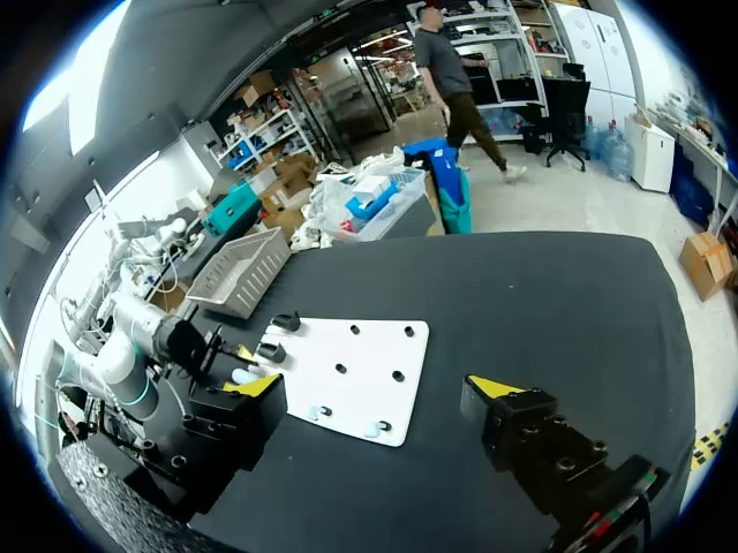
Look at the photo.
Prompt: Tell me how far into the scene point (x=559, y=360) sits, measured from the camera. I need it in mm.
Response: Close to 204mm.

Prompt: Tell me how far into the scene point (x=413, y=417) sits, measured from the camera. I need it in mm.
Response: Close to 238mm.

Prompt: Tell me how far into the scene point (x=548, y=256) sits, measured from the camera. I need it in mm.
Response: Close to 294mm.

